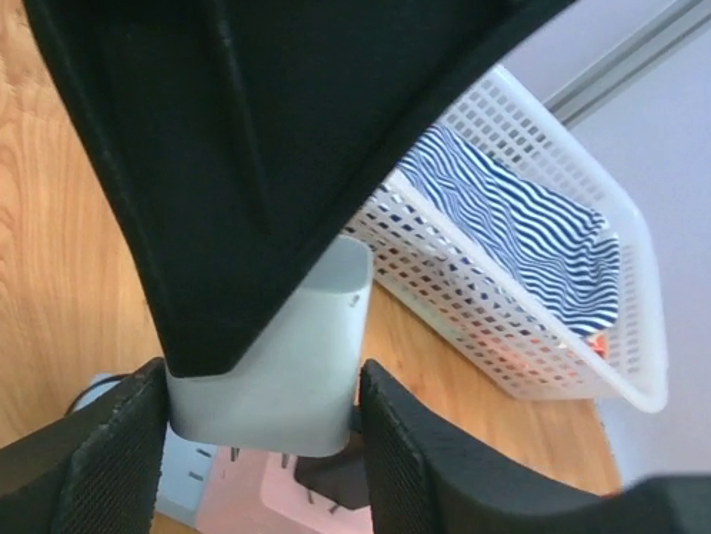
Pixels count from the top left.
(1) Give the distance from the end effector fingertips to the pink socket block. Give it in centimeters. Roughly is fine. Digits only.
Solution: 13
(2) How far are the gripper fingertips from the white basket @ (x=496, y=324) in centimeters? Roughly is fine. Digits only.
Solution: 33
